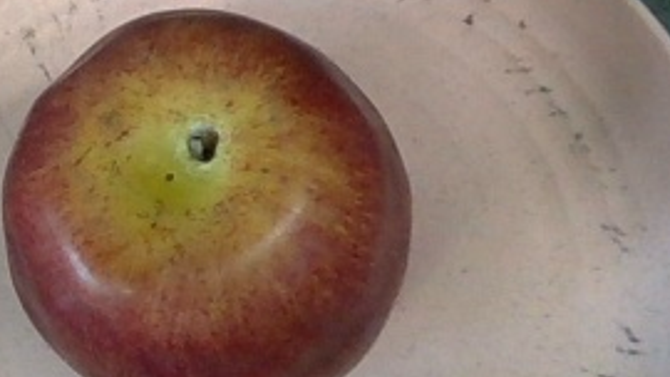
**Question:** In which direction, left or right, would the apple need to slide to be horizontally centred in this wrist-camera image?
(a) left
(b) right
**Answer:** (b) right

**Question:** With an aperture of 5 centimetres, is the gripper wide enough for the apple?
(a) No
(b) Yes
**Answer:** (a) No

